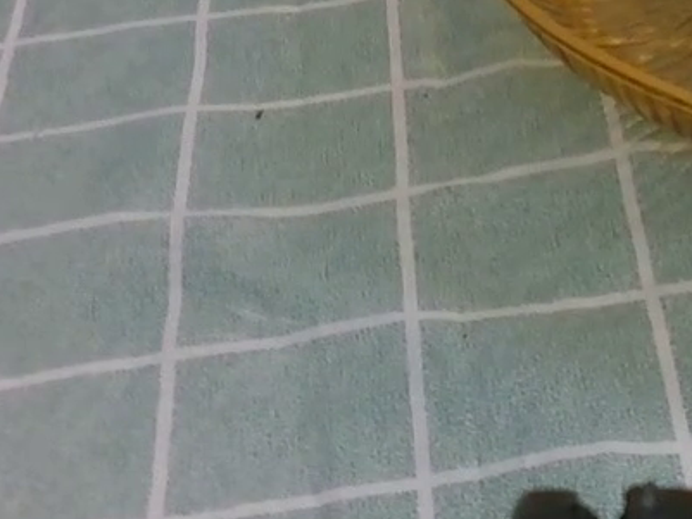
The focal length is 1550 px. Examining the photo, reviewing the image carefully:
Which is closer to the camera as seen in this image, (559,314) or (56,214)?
(559,314)

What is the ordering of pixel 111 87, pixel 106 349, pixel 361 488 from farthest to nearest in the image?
pixel 111 87 → pixel 106 349 → pixel 361 488

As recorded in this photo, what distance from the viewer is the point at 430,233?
12.81 inches

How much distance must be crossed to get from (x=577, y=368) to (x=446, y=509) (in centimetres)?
3.9

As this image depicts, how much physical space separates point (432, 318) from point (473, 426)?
0.03 metres

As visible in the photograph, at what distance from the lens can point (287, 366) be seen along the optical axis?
30.5 centimetres

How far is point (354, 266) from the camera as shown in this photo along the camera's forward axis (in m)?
0.32

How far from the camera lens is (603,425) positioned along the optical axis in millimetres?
279

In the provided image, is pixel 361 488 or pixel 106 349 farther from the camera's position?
pixel 106 349

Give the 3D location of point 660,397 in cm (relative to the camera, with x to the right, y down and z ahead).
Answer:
(5.7, 2.6, 28.1)

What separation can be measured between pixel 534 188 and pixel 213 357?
0.249 ft

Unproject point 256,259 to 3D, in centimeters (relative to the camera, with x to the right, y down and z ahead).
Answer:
(-1.8, 0.0, 32.9)

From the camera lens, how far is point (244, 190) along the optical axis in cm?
34.7

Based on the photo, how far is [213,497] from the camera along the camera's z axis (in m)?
0.28

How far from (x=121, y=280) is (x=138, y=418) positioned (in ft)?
0.13

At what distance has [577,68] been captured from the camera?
30.8 cm

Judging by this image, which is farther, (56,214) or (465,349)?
(56,214)

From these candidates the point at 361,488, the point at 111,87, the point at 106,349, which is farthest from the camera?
the point at 111,87

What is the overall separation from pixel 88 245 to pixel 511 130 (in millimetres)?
94

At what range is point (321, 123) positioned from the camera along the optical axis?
360 mm

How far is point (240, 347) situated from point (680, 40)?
0.13 meters

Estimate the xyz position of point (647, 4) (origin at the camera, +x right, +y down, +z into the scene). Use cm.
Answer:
(7.2, -6.2, 36.9)

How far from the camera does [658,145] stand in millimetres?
332
